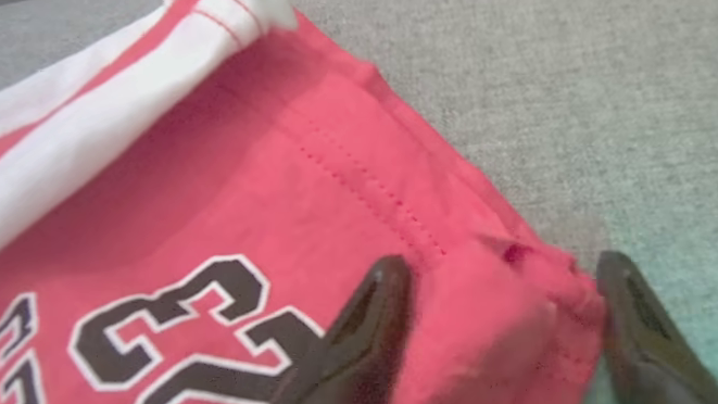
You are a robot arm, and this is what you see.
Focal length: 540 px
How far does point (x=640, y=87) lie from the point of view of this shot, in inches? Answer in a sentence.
The camera is separated from point (x=640, y=87) by 4.4 in.
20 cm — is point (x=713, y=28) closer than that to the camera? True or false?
True.
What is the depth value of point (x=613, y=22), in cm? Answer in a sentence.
Looking through the camera, point (x=613, y=22) is about 12.2 cm away.
